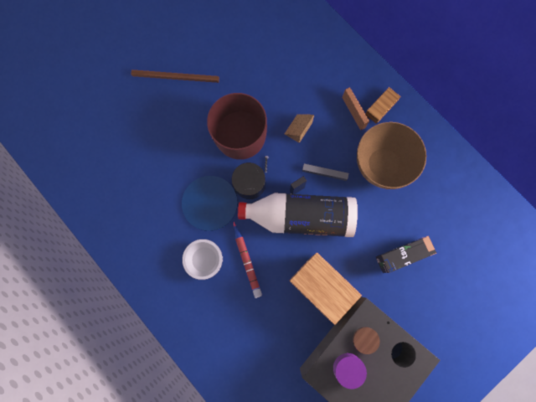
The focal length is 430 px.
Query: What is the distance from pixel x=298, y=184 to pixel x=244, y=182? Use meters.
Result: 0.097m
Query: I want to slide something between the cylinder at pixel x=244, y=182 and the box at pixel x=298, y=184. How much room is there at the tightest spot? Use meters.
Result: 0.045m
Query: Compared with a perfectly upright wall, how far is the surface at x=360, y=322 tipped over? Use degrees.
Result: 89 deg
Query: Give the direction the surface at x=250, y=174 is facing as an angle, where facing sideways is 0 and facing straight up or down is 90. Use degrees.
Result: 90 deg
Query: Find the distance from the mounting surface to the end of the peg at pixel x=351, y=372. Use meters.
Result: 0.029m
